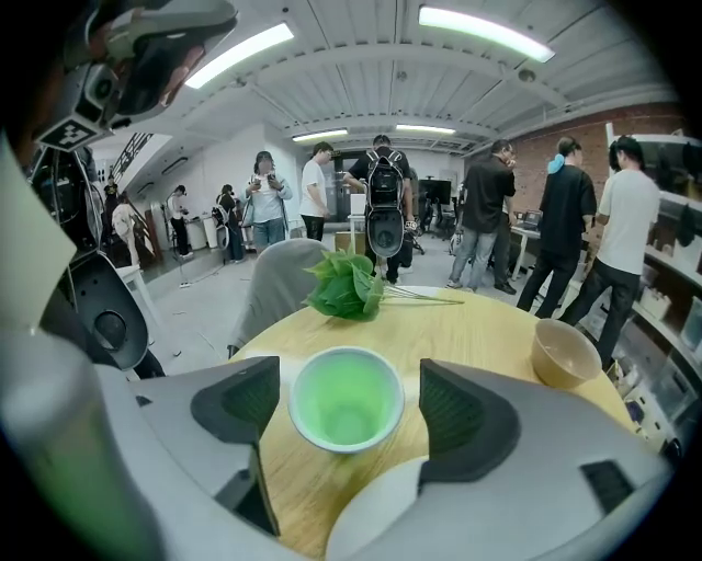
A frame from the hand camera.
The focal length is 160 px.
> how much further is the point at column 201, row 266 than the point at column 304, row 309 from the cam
2357 millimeters.
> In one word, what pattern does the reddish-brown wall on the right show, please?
Brick
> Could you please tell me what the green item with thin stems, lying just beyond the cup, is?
A leafy sprig
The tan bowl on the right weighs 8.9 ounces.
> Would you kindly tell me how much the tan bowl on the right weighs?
8.9 ounces
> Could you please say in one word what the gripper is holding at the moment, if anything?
Nothing
